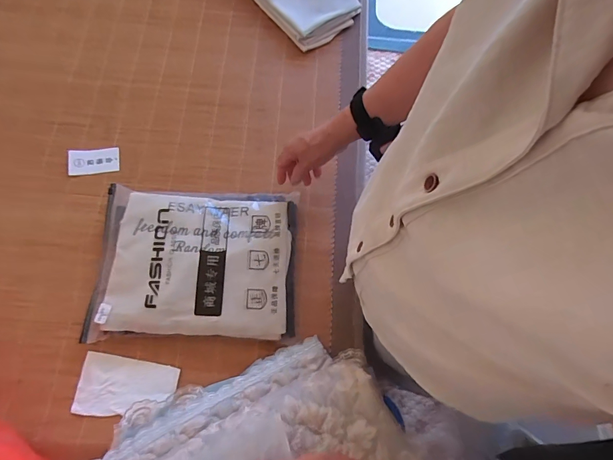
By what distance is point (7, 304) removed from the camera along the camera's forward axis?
2.010 ft

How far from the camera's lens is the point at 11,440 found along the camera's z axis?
1.618 feet

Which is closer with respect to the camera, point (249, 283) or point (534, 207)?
point (534, 207)

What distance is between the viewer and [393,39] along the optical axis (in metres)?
1.84

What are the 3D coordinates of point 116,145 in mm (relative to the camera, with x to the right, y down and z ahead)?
(-377, -168, 741)

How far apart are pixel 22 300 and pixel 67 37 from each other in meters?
0.60

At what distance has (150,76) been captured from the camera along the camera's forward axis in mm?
812

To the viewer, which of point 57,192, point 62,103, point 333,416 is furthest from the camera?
point 62,103

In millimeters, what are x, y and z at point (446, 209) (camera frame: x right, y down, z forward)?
(86, -13, 240)

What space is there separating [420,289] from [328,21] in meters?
0.78

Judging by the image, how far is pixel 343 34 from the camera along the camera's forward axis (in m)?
0.89

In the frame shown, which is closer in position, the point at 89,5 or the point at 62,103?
the point at 62,103

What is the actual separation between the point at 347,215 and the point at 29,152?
623 millimetres

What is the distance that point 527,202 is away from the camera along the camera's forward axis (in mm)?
202

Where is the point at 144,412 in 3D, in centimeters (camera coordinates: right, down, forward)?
(-24.1, 27.3, 55.8)

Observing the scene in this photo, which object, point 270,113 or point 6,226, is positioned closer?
point 6,226

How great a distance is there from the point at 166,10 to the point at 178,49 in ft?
0.31

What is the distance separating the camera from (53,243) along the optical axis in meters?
0.65

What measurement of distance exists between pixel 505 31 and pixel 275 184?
53.8 cm

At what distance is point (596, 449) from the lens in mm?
215

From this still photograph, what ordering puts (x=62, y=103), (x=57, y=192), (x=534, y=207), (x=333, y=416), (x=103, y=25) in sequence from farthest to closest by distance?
(x=103, y=25)
(x=62, y=103)
(x=57, y=192)
(x=333, y=416)
(x=534, y=207)

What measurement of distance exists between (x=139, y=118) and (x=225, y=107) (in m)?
0.17

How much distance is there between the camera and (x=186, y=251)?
619 millimetres
